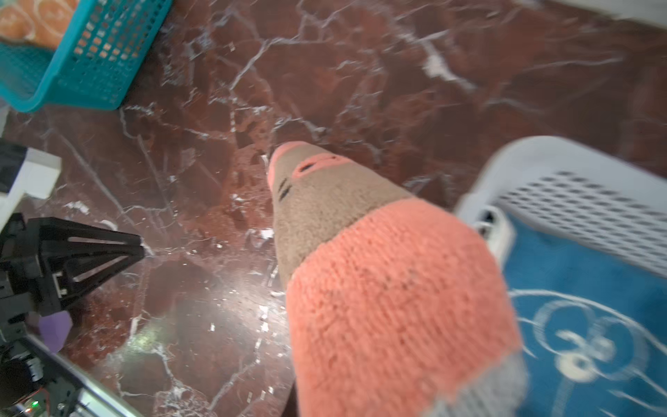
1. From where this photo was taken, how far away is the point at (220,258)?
345 millimetres
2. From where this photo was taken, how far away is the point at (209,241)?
348 millimetres
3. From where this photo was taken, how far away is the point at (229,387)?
342 millimetres
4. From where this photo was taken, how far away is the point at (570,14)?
260 millimetres
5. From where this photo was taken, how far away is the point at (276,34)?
327 millimetres
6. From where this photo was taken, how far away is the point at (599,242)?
229 millimetres
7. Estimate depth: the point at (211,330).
348 millimetres
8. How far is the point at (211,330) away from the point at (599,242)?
473 millimetres
